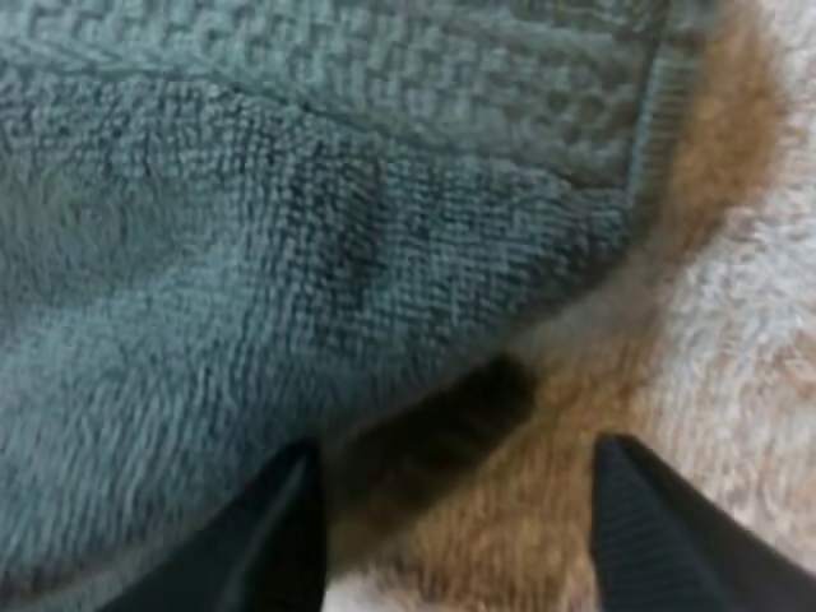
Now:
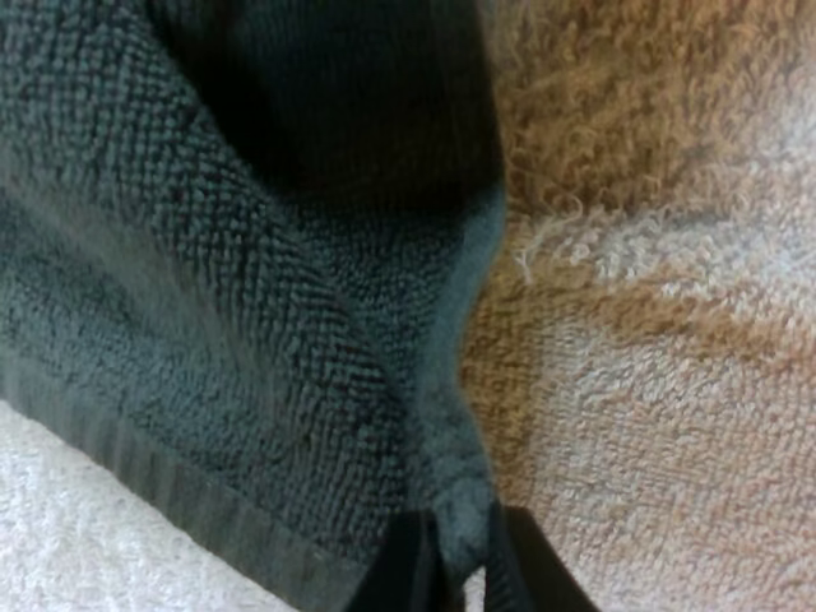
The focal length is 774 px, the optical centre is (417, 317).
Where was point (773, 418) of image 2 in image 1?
out of view
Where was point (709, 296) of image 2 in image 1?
out of view
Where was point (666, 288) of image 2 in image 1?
out of view
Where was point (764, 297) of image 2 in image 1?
out of view
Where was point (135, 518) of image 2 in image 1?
out of view
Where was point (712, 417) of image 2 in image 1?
out of view
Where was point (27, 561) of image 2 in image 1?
out of view
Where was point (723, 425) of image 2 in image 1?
out of view
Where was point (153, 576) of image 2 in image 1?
out of view
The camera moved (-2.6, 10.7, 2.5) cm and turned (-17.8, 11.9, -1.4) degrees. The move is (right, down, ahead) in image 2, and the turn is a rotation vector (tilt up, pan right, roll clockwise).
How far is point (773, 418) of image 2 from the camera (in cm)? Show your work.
In image 1: out of view, so can't triangulate
Depth by eye ≈ 17.0 cm
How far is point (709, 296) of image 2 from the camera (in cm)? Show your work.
In image 1: out of view, so can't triangulate
Depth by eye ≈ 16.2 cm
